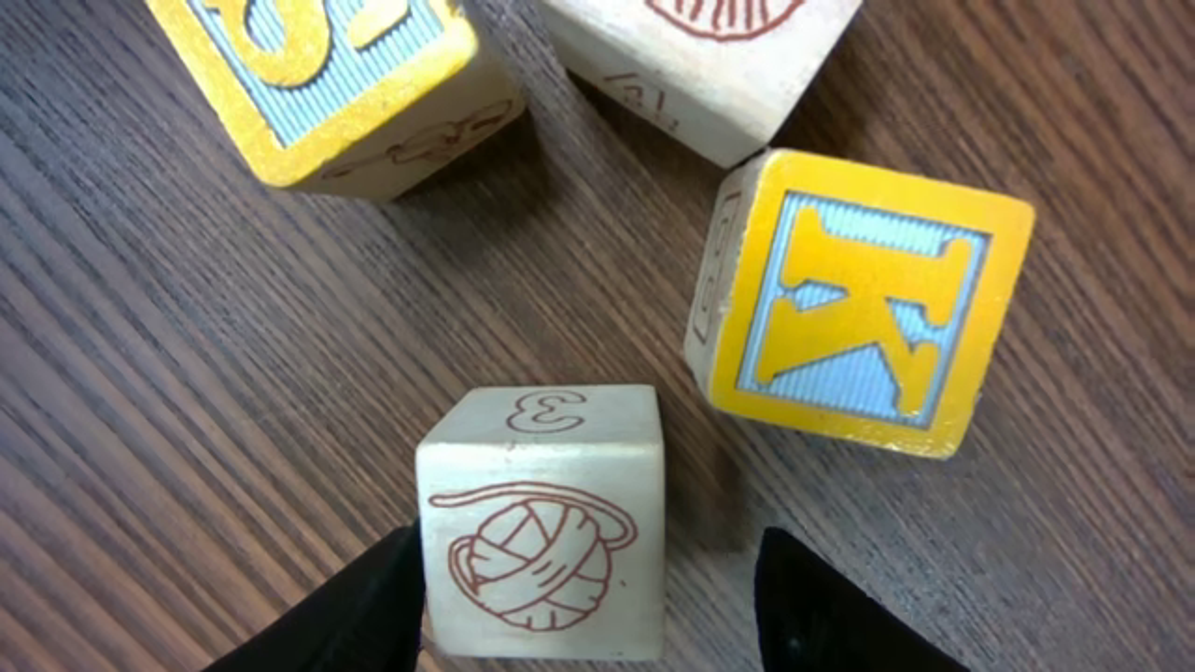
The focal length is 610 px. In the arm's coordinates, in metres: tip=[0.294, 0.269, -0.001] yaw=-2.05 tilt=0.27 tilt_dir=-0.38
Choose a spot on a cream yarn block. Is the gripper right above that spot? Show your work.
Cream yarn block: pixel (542, 542)
Going straight down, the gripper lands at: (590, 556)
Error right in the picture ≈ -0.006 m
Error up in the picture ≈ 0.011 m
Picture right, in the arm's axes = (cos(yaw), sin(yaw)) = (cos(-2.05), sin(-2.05)) = (-0.461, -0.887)
Picture up, in the arm's axes = (-sin(yaw), cos(yaw)) = (0.887, -0.461)
Move = error right × picture right + error up × picture up = -0.006 × (-0.461, -0.887) + 0.011 × (0.887, -0.461) = (0.013, 0.000) m
New position = tip + move = (0.294, 0.269) + (0.013, 0.000) = (0.307, 0.269) m
Length of the move = √(0.013² + 0.000²) = 0.013 m
Lined up (within 0.02 m)? 0.013 < 0.02, so yes
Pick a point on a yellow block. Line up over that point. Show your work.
Yellow block: pixel (329, 75)
Going straight down, the gripper lands at: (590, 556)
Error right in the picture ≈ -0.029 m
Error up in the picture ≈ 0.066 m
Picture right, in the arm's axes = (cos(yaw), sin(yaw)) = (cos(-2.05), sin(-2.05)) = (-0.461, -0.887)
Picture up, in the arm's axes = (-sin(yaw), cos(yaw)) = (0.887, -0.461)
Move = error right × picture right + error up × picture up = -0.029 × (-0.461, -0.887) + 0.066 × (0.887, -0.461) = (0.072, -0.005) m
New position = tip + move = (0.294, 0.269) + (0.072, -0.005) = (0.366, 0.264) m
Length of the move = √(0.072² + (-0.005)²) = 0.072 m
Lined up before the move (within 0.02 m)? 0.072 ≥ 0.02, so no
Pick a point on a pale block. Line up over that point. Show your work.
Pale block: pixel (701, 55)
Going straight down, the gripper lands at: (590, 556)
Error right in the picture ≈ 0.011 m
Error up in the picture ≈ 0.068 m
Picture right, in the arm's axes = (cos(yaw), sin(yaw)) = (cos(-2.05), sin(-2.05)) = (-0.461, -0.887)
Picture up, in the arm's axes = (-sin(yaw), cos(yaw)) = (0.887, -0.461)
Move = error right × picture right + error up × picture up = 0.011 × (-0.461, -0.887) + 0.068 × (0.887, -0.461) = (0.055, -0.041) m
New position = tip + move = (0.294, 0.269) + (0.055, -0.041) = (0.349, 0.228) m
Length of the move = √(0.055² + (-0.041)²) = 0.069 m
Lined up before the move (within 0.02 m)? 0.069 ≥ 0.02, so no
